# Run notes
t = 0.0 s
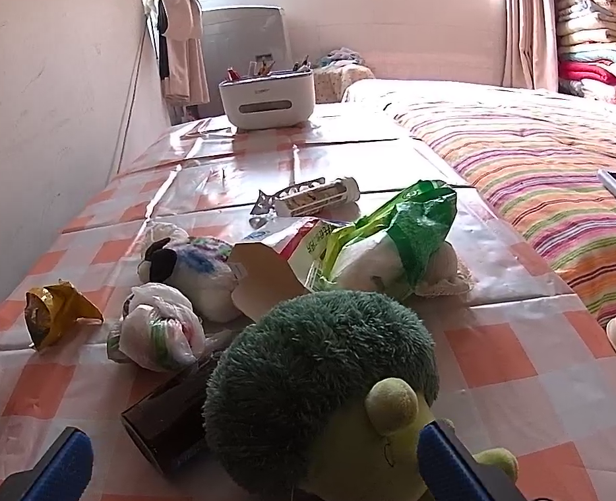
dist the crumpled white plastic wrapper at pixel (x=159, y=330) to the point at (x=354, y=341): 11.6cm
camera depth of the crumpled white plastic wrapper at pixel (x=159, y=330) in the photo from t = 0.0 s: 21.0cm
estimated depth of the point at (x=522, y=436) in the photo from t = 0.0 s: 19.8cm
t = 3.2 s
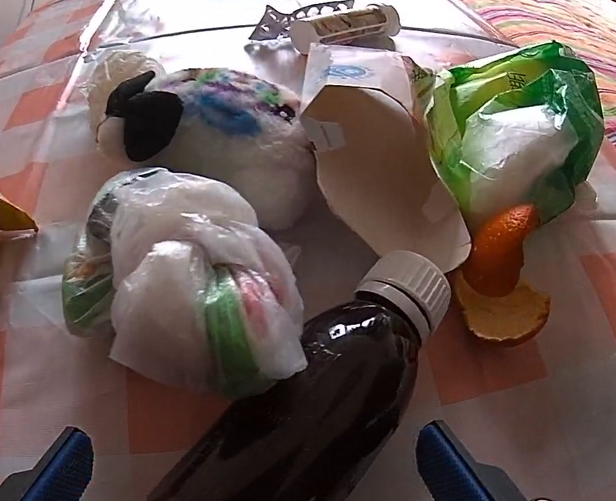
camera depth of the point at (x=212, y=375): 8.2cm
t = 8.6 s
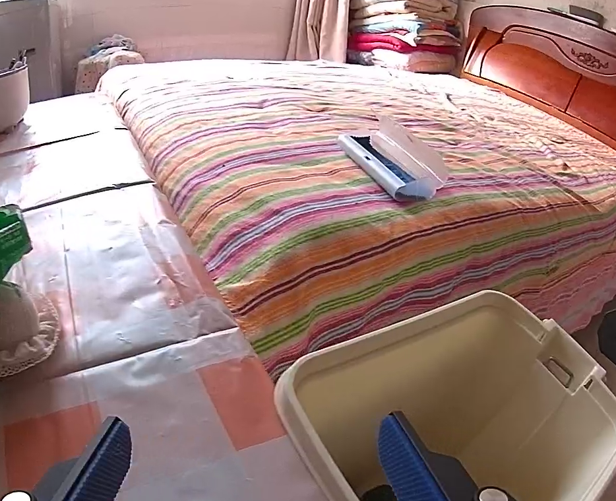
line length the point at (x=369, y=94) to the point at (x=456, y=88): 86.2cm
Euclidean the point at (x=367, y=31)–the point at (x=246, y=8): 82.2cm
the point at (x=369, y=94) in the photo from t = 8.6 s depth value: 98.9cm
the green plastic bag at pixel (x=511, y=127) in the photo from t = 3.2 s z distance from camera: 15.2cm
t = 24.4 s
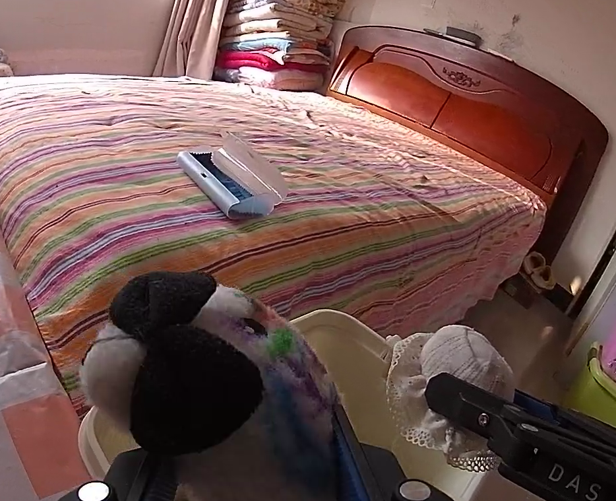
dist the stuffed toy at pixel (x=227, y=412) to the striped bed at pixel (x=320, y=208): 42.7cm
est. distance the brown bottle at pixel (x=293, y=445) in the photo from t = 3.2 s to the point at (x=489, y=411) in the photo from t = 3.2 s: 8.9cm
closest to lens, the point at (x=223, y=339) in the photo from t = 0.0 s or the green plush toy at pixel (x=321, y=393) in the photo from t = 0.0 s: the green plush toy at pixel (x=321, y=393) in the photo from t = 0.0 s
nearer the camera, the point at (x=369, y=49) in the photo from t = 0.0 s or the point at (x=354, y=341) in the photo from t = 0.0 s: the point at (x=354, y=341) in the photo from t = 0.0 s
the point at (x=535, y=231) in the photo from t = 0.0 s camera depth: 44.0cm
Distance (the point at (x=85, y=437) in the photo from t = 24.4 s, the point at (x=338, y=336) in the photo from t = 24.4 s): 19.9cm
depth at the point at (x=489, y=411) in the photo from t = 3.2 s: 13.6cm
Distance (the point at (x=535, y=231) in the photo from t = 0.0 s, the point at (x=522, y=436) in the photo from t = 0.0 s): 31.5cm
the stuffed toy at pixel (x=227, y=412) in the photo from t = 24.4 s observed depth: 8.1cm
